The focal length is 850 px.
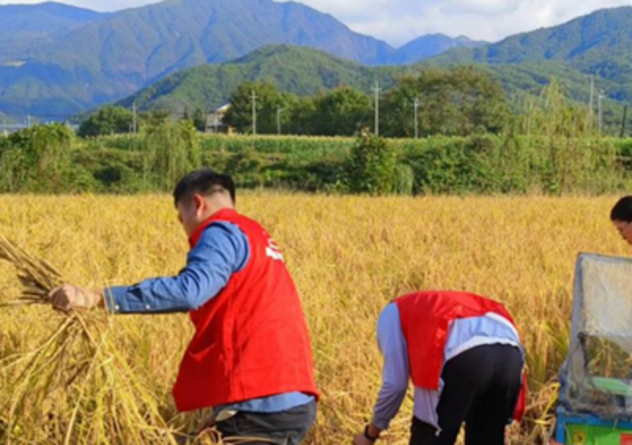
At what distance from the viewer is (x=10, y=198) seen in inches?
623

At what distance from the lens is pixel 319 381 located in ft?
13.1

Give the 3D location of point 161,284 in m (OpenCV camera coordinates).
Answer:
(-0.41, 0.16, 2.21)

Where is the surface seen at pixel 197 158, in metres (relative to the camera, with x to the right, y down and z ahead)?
(-4.20, -2.26, 30.23)

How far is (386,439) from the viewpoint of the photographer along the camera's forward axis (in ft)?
12.0

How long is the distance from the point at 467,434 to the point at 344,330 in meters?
2.19

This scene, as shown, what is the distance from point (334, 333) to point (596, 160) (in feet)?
68.9

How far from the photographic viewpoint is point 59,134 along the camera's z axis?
91.0 ft

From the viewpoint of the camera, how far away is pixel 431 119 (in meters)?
72.9

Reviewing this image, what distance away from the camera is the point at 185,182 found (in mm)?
2552

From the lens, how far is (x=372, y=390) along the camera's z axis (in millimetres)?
3946

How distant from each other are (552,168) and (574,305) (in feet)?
72.1

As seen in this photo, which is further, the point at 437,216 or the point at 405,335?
the point at 437,216

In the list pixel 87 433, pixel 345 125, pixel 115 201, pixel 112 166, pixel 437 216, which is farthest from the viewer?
pixel 345 125

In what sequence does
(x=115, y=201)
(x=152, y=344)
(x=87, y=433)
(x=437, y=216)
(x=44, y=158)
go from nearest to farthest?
(x=87, y=433) → (x=152, y=344) → (x=437, y=216) → (x=115, y=201) → (x=44, y=158)

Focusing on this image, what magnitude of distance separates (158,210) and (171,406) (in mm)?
9358

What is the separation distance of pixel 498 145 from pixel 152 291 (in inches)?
946

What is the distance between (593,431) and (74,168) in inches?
1149

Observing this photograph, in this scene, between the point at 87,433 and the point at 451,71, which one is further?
the point at 451,71

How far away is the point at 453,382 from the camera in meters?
2.49

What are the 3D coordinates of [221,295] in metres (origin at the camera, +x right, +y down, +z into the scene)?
(-0.27, 0.21, 2.40)

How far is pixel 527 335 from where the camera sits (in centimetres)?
505

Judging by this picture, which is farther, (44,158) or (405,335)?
(44,158)
